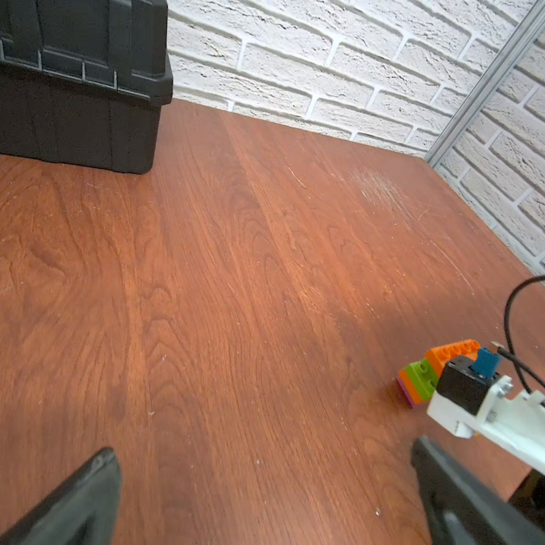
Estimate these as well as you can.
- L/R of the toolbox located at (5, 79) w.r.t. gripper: Left
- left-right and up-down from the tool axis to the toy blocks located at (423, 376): Right 14.8 cm and down 12.1 cm
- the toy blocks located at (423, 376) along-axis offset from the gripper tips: 16.1 cm
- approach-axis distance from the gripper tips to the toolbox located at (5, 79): 25.9 cm
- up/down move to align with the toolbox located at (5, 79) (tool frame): Up 11.5 cm
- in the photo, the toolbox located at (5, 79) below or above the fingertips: Above
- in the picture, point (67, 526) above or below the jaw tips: Below
